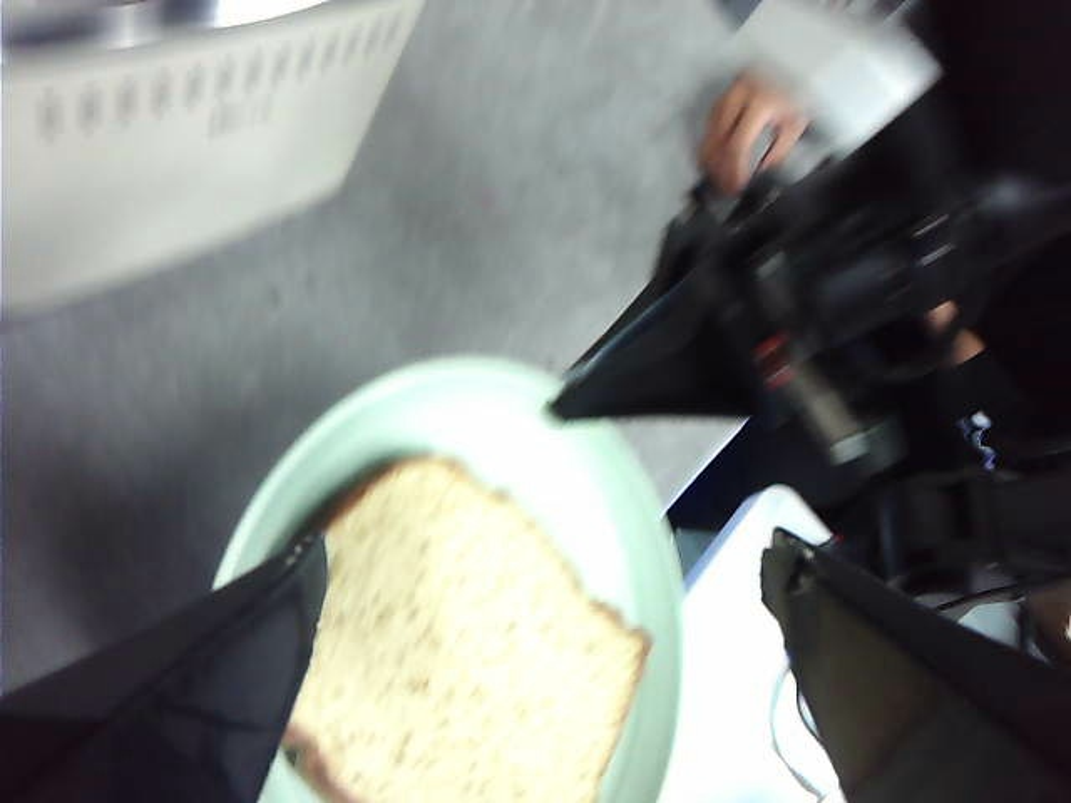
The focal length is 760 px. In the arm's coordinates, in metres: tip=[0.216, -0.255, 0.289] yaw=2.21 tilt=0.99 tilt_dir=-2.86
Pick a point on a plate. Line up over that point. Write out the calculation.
Plate: pixel (474, 410)
Spot straight below the gripper: (443, 624)
Gap right in the picture ≈ 0.017 m
Gap up in the picture ≈ 0.076 m
Picture right, in the arm's axes = (cos(yaw), sin(yaw)) = (cos(2.21), sin(2.21)) = (-0.597, 0.803)
Picture up, in the arm's axes = (-sin(yaw), cos(yaw)) = (-0.803, -0.597)
Move = gap right × picture right + gap up × picture up = 0.017 × (-0.597, 0.803) + 0.076 × (-0.803, -0.597) = (-0.071, -0.032) m
Goal = tip + move = (0.216, -0.255) + (-0.071, -0.032) = (0.145, -0.287) m
Length of the move = √((-0.071)² + (-0.032)²) = 0.078 m
Lined up to begin with (within 0.02 m)? 0.078 ≥ 0.02, so no
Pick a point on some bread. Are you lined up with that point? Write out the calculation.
Bread: pixel (471, 676)
Spot straight below the gripper: (443, 624)
Gap right in the picture ≈ 0.009 m
Gap up in the picture ≈ -0.009 m
Picture right, in the arm's axes = (cos(yaw), sin(yaw)) = (cos(2.21), sin(2.21)) = (-0.597, 0.803)
Picture up, in the arm's axes = (-sin(yaw), cos(yaw)) = (-0.803, -0.597)
Move = gap right × picture right + gap up × picture up = 0.009 × (-0.597, 0.803) + (-0.009) × (-0.803, -0.597) = (0.002, 0.013) m
Goal = tip + move = (0.216, -0.255) + (0.002, 0.013) = (0.218, -0.242) m
Length of the move = √(0.002² + 0.013²) = 0.013 m
Lined up (within 0.02 m)? 0.013 < 0.02, so yes
